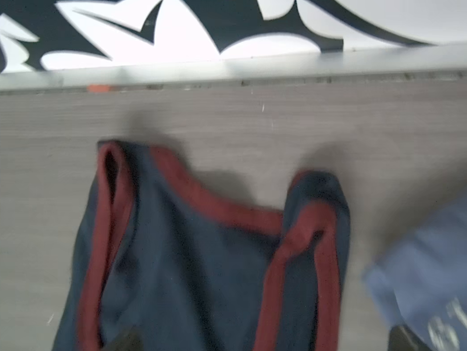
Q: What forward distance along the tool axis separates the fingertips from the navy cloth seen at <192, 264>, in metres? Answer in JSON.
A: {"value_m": 0.134}
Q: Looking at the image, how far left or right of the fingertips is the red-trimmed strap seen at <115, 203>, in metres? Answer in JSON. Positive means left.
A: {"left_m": 0.140}
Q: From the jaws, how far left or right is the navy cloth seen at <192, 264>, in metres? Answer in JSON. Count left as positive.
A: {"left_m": 0.067}
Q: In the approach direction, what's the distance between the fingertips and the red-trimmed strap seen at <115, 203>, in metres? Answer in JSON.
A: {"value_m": 0.168}
